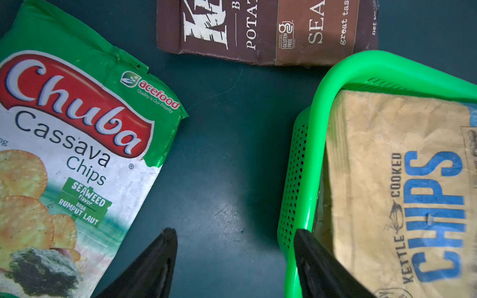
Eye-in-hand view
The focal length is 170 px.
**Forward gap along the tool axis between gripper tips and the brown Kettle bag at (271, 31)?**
About 7.4 in along the axis.

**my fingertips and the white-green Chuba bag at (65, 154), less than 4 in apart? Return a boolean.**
false

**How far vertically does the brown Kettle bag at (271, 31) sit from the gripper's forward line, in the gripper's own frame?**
Go 4.4 in up.

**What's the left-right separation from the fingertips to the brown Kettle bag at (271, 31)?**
Just about 1.8 in right.

